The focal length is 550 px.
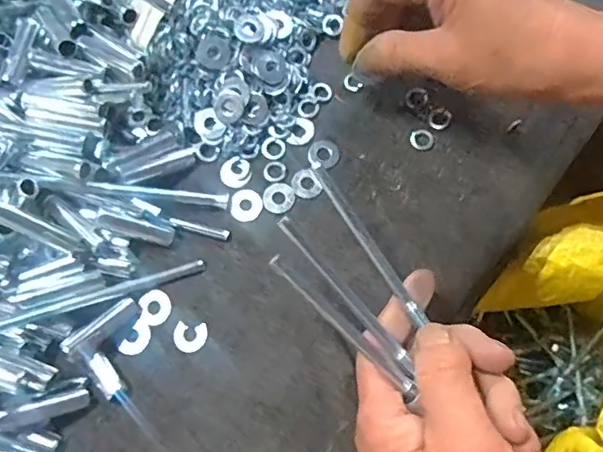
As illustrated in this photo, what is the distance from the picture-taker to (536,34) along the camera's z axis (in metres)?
0.245

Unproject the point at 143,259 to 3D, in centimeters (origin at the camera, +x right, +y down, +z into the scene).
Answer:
(-8.9, 1.9, 31.2)

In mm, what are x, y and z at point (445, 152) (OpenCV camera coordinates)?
(85, -43, 327)

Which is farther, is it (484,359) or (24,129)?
(24,129)

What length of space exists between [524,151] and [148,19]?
238mm

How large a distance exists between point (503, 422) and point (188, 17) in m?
0.277

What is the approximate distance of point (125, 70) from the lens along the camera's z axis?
32.3cm

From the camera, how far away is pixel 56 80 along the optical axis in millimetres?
323

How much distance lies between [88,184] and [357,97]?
0.167m

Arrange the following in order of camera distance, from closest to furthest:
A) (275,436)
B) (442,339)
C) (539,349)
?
(442,339)
(275,436)
(539,349)

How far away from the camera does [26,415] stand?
0.275m

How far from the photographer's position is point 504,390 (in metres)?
0.248

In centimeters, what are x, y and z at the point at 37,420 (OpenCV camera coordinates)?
(-13.2, 9.7, 27.7)

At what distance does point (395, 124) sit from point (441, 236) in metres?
0.077

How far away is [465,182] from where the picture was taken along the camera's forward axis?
0.319 meters

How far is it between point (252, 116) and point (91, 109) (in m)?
0.092

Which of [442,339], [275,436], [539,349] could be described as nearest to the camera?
[442,339]

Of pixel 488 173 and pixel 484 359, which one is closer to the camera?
pixel 484 359

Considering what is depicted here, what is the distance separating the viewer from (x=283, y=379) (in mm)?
282

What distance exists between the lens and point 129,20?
0.335 metres

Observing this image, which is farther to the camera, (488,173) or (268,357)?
(488,173)

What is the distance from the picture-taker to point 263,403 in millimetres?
278

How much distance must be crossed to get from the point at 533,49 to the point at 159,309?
22.9 cm
